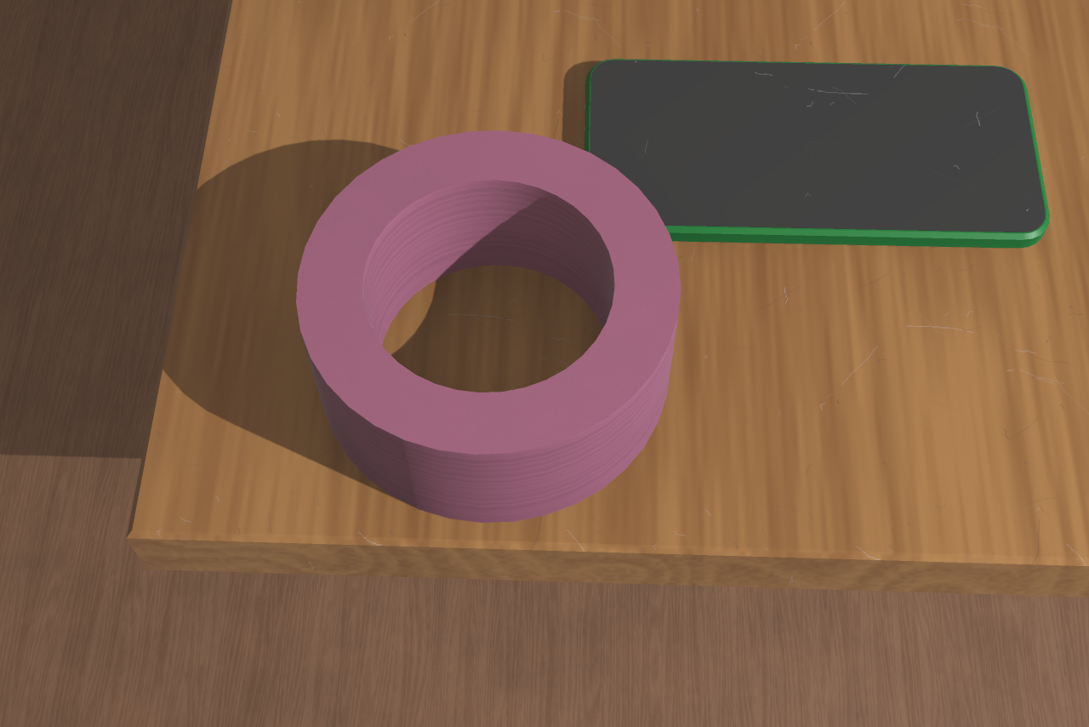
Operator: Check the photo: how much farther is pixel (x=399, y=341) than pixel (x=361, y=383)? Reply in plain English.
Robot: 6.3 cm, approximately.
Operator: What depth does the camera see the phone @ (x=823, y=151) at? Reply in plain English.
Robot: 50.6 cm, roughly.
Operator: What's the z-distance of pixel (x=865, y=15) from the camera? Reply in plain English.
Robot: 54.9 cm, roughly.
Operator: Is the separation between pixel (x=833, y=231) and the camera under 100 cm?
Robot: yes
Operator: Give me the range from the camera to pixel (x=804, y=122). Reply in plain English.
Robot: Around 51.3 cm.
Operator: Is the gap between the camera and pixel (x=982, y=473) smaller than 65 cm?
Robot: yes
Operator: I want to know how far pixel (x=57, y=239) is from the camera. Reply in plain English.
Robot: Depth: 136.0 cm.
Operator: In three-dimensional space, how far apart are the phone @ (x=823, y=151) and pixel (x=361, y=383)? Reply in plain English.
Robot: Looks like 19.4 cm.
